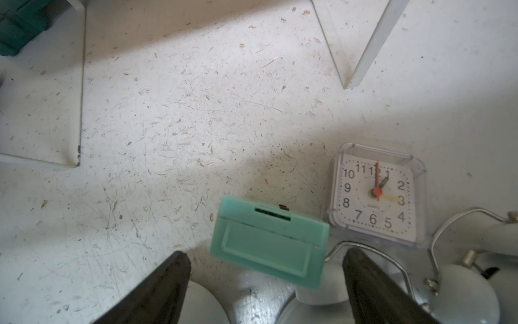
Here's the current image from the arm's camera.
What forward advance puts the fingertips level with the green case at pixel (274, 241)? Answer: about 7 millimeters
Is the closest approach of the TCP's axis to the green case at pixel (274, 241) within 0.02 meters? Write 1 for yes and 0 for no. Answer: 1
